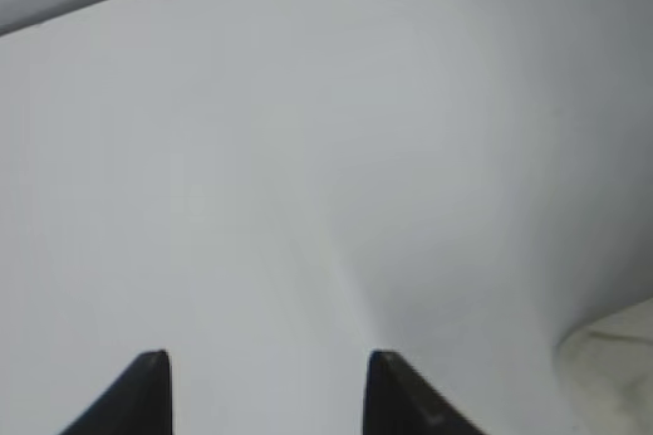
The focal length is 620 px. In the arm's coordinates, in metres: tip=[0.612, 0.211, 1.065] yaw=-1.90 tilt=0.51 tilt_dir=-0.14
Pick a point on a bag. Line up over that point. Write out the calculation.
Bag: at (614, 358)
Going straight down, the gripper lands at: (302, 338)
Offset right in the image ≈ 0.192 m
Offset up in the image ≈ -0.008 m
Image right, in the arm's axes = (cos(yaw), sin(yaw)) = (cos(-1.90), sin(-1.90)) = (-0.323, -0.946)
Image up, in the arm's axes = (-sin(yaw), cos(yaw)) = (0.946, -0.323)
Move = offset right × image right + offset up × image up = 0.192 × (-0.323, -0.946) + (-0.008) × (0.946, -0.323) = (-0.070, -0.179) m
New position = tip + move = (0.612, 0.211) + (-0.070, -0.179) = (0.542, 0.032) m
Length of the move = √((-0.070)² + (-0.179)²) = 0.192 m
Lined up to begin with (within 0.02 m)? 0.192 ≥ 0.02, so no
